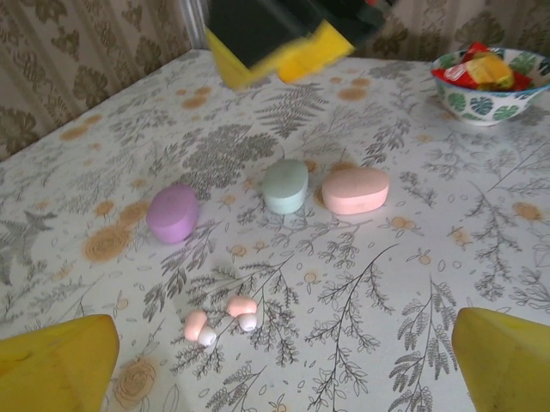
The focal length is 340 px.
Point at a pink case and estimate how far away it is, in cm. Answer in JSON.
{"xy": [354, 190], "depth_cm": 28.9}
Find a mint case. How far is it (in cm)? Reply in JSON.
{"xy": [284, 185], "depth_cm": 30.5}
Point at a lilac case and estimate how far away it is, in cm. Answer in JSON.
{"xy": [173, 214], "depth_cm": 29.3}
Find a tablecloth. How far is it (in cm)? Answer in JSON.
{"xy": [404, 283], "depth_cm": 24.5}
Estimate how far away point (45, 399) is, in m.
0.066
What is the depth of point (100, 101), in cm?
58.0
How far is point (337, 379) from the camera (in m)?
0.203
